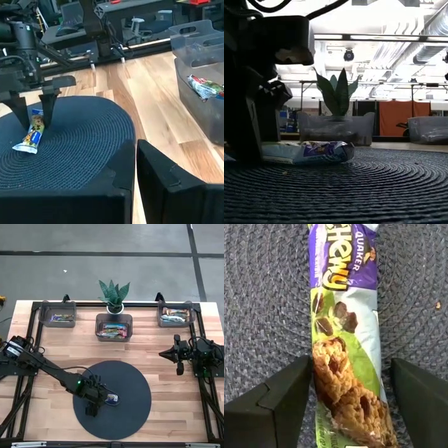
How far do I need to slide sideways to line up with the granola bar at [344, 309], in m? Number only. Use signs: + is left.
+0.006
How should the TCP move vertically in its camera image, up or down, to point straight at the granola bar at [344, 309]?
up
